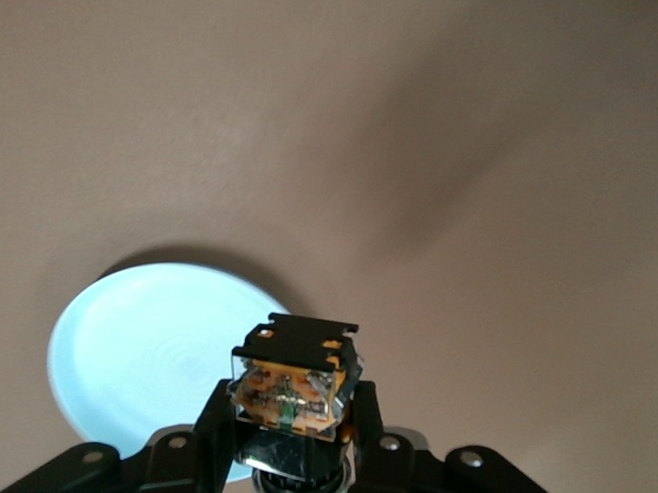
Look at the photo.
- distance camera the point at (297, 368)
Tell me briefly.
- Close to 13 cm.
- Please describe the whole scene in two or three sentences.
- A round, pale blue object like a plate rests against a plain beige-brown surface. In front of it, at the bottom of the view, are black mechanical parts with a clear-sided block showing orange and metallic pieces inside. A soft, blurry shadow falls across the upper right of the surface.
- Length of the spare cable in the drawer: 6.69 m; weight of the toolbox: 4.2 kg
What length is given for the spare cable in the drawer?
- 6.69 m
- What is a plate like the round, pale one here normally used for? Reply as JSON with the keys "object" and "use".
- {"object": "plate", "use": "holding or serving food"}
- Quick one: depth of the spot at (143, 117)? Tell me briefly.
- Roughly 26 cm.
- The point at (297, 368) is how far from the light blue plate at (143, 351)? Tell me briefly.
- Somewhere around 23 cm.
